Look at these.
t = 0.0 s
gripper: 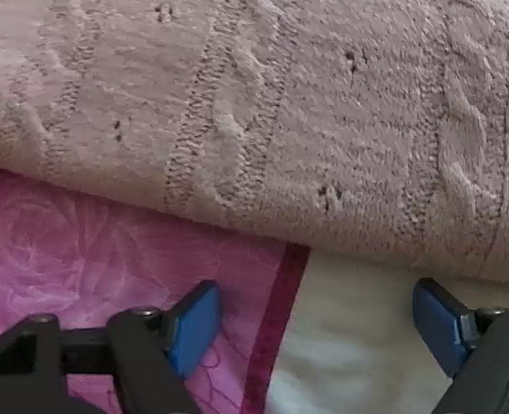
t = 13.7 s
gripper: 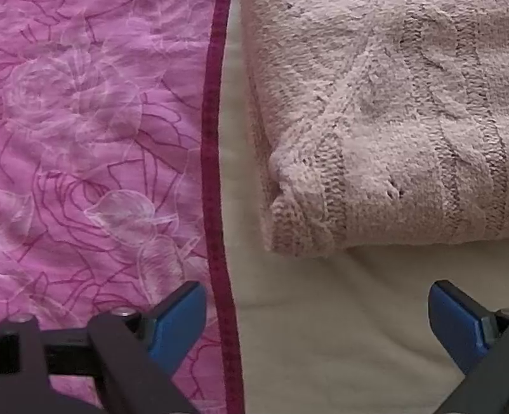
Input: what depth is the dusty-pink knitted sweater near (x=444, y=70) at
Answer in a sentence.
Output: From where the picture was taken, the dusty-pink knitted sweater near (x=444, y=70) is about 7.6 inches away.
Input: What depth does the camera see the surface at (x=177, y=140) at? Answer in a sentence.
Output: Relative to the camera, the surface at (x=177, y=140) sits at a depth of 9.4 inches.
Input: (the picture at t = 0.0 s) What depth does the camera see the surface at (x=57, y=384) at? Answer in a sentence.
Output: By my estimate, the surface at (x=57, y=384) is 2.9 inches from the camera.
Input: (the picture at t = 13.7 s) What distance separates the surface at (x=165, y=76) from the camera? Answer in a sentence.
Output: The z-distance from the camera to the surface at (x=165, y=76) is 9.8 inches.
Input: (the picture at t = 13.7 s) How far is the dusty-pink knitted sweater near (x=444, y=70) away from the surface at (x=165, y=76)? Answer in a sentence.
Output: The direct distance between the dusty-pink knitted sweater near (x=444, y=70) and the surface at (x=165, y=76) works out to 5.7 inches.
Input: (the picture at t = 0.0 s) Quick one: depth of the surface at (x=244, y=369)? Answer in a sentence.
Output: The distance between the lens and the surface at (x=244, y=369) is 6.4 inches.
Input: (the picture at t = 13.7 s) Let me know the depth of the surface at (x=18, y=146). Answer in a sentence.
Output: Along the camera's viewing axis, the surface at (x=18, y=146) is 9.6 inches out.
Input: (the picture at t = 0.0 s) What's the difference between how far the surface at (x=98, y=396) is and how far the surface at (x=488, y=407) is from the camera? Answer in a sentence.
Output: With the surface at (x=488, y=407) set to zero depth, the surface at (x=98, y=396) sits at 4.0 inches.
